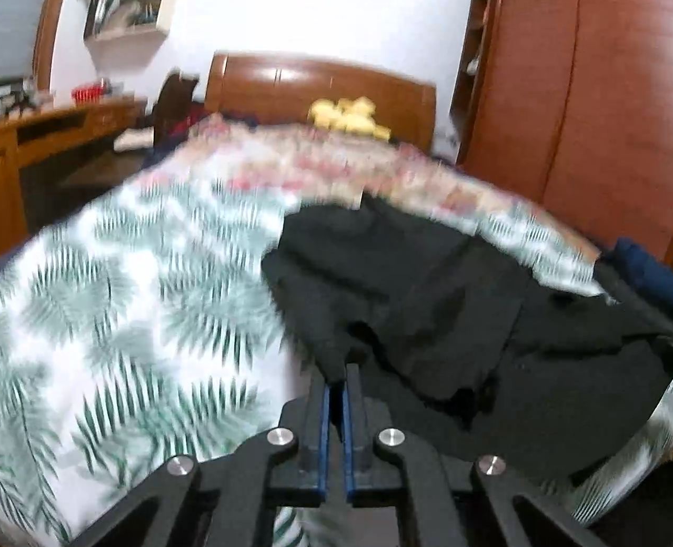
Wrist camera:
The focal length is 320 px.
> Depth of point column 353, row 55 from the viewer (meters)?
approx. 1.762m
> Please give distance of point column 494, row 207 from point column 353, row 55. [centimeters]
approx. 152.7cm
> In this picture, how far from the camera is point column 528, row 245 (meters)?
approx. 0.714m
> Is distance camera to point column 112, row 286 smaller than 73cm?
yes
